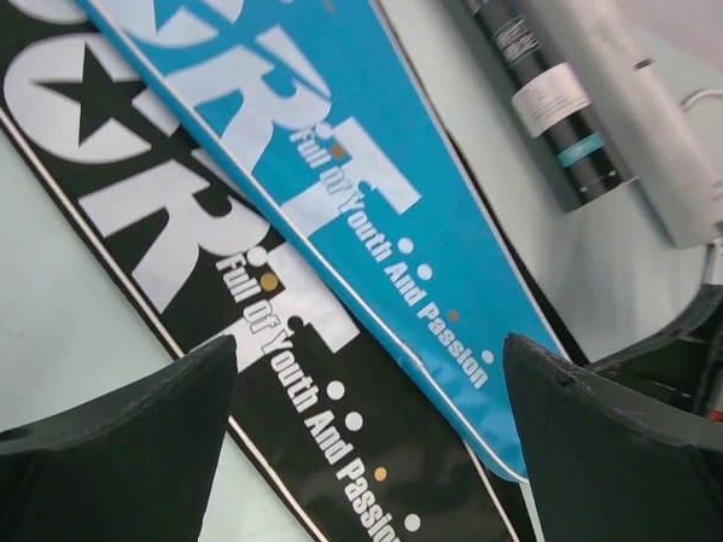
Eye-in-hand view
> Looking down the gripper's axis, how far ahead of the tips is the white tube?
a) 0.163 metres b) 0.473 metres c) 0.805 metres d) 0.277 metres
d)
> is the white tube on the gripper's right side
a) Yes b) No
a)
